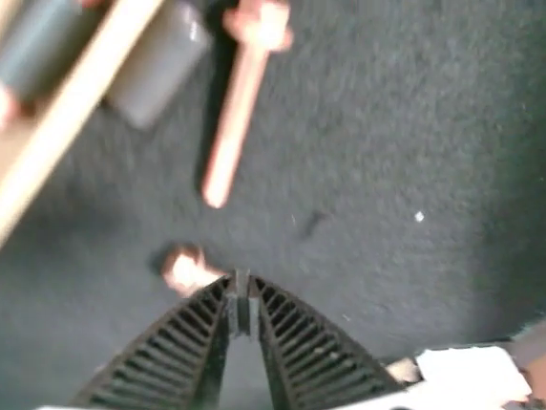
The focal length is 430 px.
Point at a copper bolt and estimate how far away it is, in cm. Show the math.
Position in the image: (187, 271)
Edge pixels: (167, 283), (204, 258)
Size in pixels = √((204 - 167)² + (283 - 258)²) = 45 px
Physical size ≈ 2.1 cm
Depth = focal length · physical size / size in pixels = 430 · 2.1 / 45 = 20.1 cm
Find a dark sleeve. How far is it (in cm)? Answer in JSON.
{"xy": [163, 62], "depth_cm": 13.1}
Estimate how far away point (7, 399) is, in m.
0.22
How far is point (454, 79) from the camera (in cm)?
15.9
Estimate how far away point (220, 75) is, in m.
0.15
